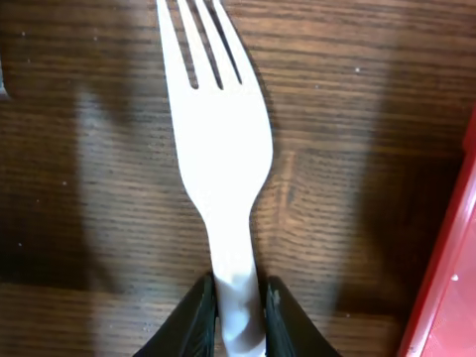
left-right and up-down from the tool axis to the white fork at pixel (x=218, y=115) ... 0.5 cm to the left / 5.0 cm up.
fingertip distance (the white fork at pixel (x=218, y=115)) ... 5.2 cm.
